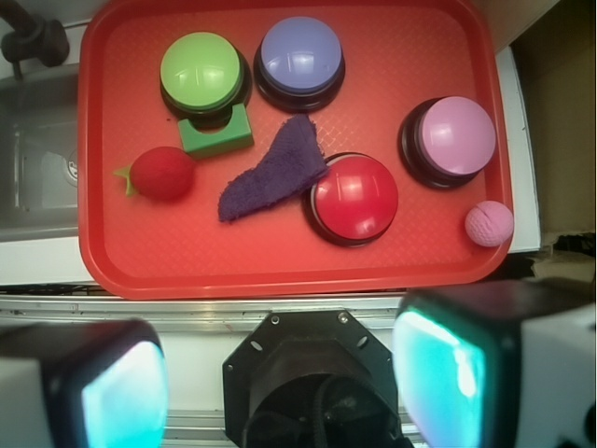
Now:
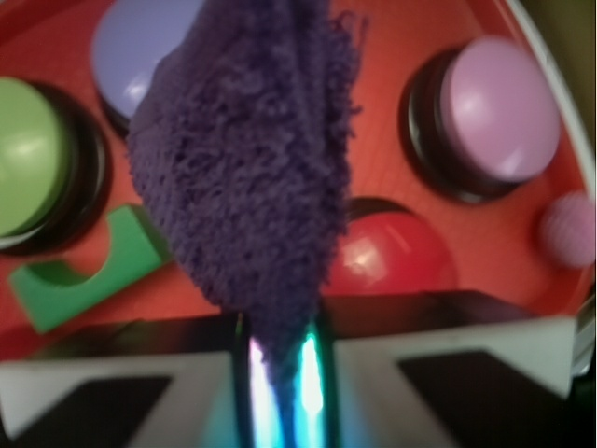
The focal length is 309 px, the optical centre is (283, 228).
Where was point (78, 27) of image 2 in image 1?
[248, 25]
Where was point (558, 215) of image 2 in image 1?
[476, 207]
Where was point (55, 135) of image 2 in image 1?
[229, 74]
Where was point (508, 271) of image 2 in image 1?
[439, 237]
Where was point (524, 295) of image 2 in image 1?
[446, 256]
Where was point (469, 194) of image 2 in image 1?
[423, 176]
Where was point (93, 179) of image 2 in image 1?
[234, 101]
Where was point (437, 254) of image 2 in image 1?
[388, 194]
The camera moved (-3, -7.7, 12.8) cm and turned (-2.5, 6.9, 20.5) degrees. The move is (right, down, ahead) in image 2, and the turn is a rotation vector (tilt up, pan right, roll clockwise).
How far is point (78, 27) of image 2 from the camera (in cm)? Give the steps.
Match in image 1: (248, 25)
Lens distortion: too large to triangulate
Depth by eye: about 15.1 cm
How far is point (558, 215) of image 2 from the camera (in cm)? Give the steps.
Match in image 1: (476, 207)
Lens distortion: too large to triangulate
Depth by eye: about 15.7 cm
